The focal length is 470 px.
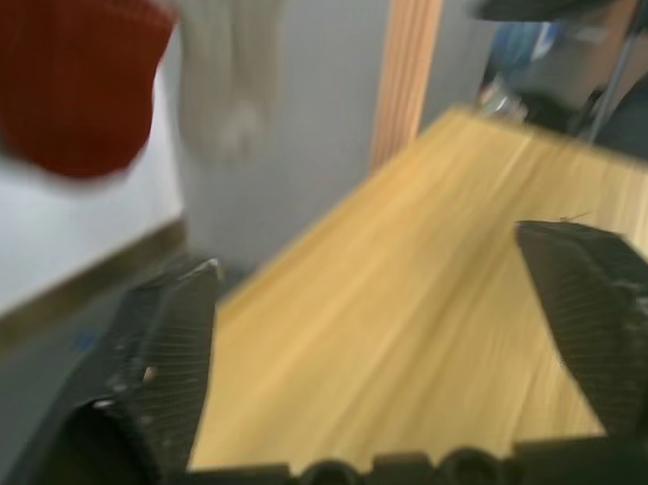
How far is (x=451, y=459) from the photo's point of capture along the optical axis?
5.8 centimetres

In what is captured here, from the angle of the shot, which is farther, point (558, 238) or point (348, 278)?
point (348, 278)

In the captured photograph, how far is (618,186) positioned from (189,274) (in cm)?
46.9

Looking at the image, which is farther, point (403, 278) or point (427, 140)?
point (427, 140)

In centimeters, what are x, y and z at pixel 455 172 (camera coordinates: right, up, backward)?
(12.0, 6.4, -42.3)

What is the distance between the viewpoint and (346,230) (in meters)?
0.342

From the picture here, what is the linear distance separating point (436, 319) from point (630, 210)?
25.4 cm

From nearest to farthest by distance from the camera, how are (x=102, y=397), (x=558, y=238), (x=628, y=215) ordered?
(x=102, y=397), (x=558, y=238), (x=628, y=215)

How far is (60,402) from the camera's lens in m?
0.067

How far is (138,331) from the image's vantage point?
0.072m

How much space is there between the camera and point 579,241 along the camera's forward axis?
0.083m

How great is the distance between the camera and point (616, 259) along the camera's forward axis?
7.6 centimetres

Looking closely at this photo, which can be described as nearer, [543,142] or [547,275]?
[547,275]

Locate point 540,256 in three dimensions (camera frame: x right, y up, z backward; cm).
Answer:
(4.7, -0.3, -10.0)

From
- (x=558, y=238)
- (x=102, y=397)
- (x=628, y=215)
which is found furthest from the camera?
(x=628, y=215)

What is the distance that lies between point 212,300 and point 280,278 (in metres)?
0.194

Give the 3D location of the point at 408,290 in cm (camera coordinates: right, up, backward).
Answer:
(5.3, -3.0, -29.6)

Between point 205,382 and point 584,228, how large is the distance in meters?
0.079

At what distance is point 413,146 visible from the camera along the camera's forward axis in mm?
452

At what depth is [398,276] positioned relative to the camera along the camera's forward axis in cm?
30.6

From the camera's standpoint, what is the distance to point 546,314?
3.86 inches

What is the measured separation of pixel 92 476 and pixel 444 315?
0.783ft

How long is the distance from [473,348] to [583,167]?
0.295m
